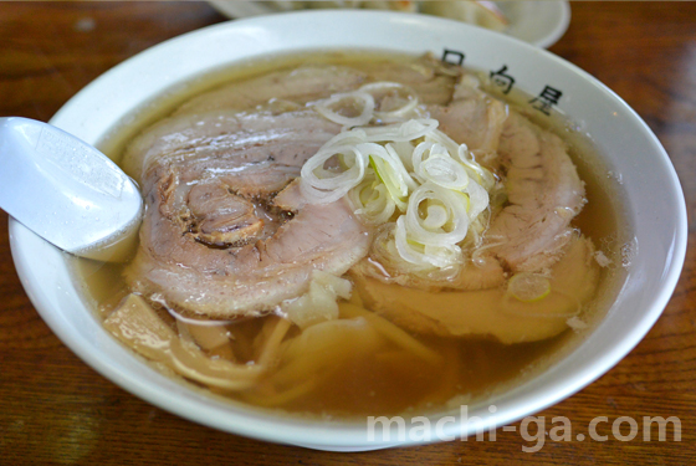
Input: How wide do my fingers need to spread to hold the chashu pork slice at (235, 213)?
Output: About 7.2 cm.
